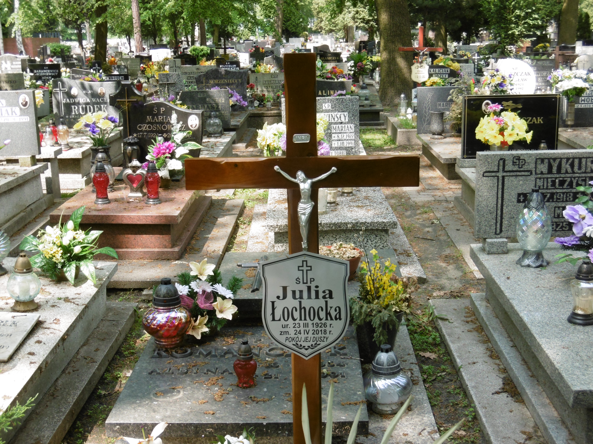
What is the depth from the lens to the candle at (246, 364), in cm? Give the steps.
Opposite edges: (245, 340), (245, 388)
Physical span across the line of sight ~ 16.4 cm
Span in the image = 388 - 340 = 48 px
Focal length ~ 870 px
Depth = focal length * physical span / span in the image = 870 * 16.4 / 48 = 297.2 cm
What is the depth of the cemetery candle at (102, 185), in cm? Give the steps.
Opposite edges: (100, 161), (101, 204)
Physical span across the line of sight ~ 28.8 cm
Span in the image = sqrt((101 - 100)**2 + (204 - 161)**2) = 43 px
Depth = focal length * physical span / span in the image = 870 * 28.8 / 43 = 582.7 cm
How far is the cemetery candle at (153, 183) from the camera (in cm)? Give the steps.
Opposite edges: (151, 161), (153, 204)
Physical span across the line of sight ~ 28.7 cm
Span in the image = sqrt((153 - 151)**2 + (204 - 161)**2) = 43 px
Depth = focal length * physical span / span in the image = 870 * 28.7 / 43 = 580.7 cm
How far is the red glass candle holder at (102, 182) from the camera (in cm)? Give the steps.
Opposite edges: (100, 161), (101, 204)
Physical span across the line of sight ~ 28.8 cm
Span in the image = sqrt((101 - 100)**2 + (204 - 161)**2) = 43 px
Depth = focal length * physical span / span in the image = 870 * 28.8 / 43 = 582.7 cm
